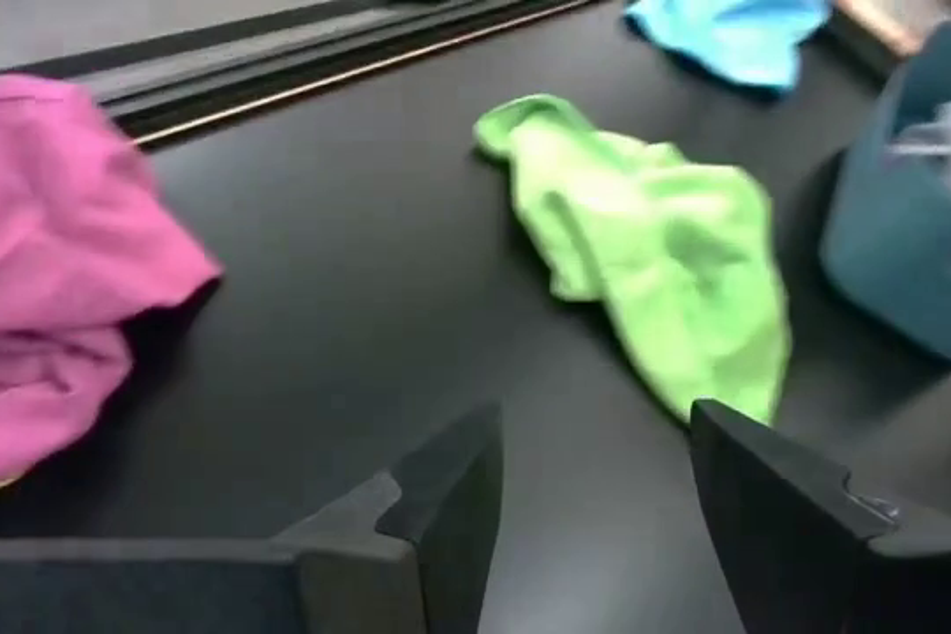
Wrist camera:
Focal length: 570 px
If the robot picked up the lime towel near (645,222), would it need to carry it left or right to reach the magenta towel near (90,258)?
left
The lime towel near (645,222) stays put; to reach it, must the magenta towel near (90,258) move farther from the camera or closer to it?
farther
